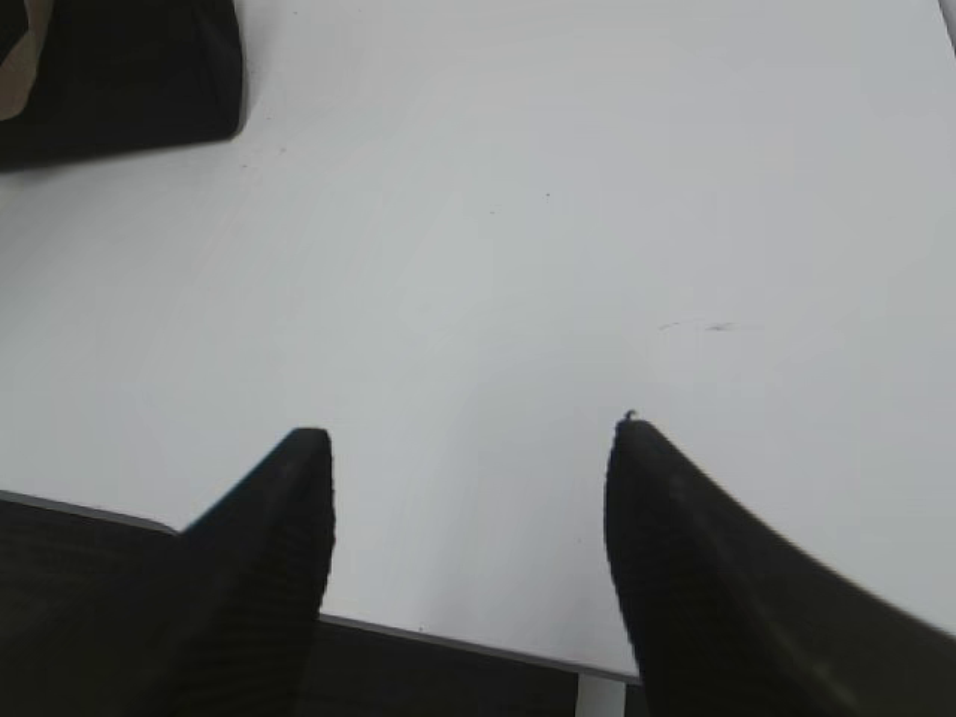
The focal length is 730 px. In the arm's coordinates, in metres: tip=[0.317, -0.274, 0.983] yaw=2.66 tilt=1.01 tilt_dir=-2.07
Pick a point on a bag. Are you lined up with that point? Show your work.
Bag: pixel (135, 73)
Where the gripper would land if it went straight down: (450, 687)
Gap right in the picture ≈ -0.177 m
Gap up in the picture ≈ 0.305 m
Picture right, in the arm's axes = (cos(yaw), sin(yaw)) = (cos(2.66), sin(2.66)) = (-0.886, 0.463)
Picture up, in the arm's axes = (-sin(yaw), cos(yaw)) = (-0.463, -0.886)
Move = gap right × picture right + gap up × picture up = -0.177 × (-0.886, 0.463) + 0.305 × (-0.463, -0.886) = (0.016, -0.352) m
Target = tip + move = (0.317, -0.274) + (0.016, -0.352) = (0.333, -0.626) m
Length of the move = √(0.016² + (-0.352)²) = 0.352 m
Lined up (within 0.02 m)? 0.352 ≥ 0.02, so no
